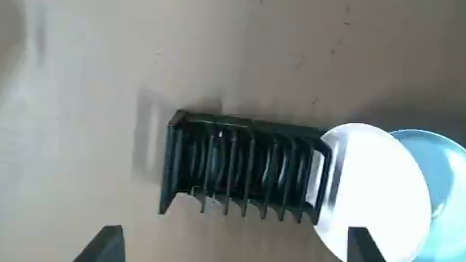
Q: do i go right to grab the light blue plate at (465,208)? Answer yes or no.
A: yes
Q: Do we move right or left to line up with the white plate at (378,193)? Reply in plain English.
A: To reach the white plate at (378,193), the hand has to go right.
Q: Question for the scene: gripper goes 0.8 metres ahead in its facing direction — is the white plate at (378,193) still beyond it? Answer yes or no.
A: no
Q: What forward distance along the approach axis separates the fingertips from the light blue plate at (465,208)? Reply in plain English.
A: The axial distance from the jaws to the light blue plate at (465,208) is 0.318 metres.
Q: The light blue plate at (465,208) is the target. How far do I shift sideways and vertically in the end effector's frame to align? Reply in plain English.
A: Aligning the claw with the light blue plate at (465,208) in the end effector's frame takes 0.274 metres to the right and 0.126 metres down.
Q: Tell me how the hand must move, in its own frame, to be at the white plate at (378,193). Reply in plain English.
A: The fingertips will meet the white plate at (378,193) after a gripper-frame move of 0.157 metres to the right, 0.102 metres down and 0.309 metres forward.
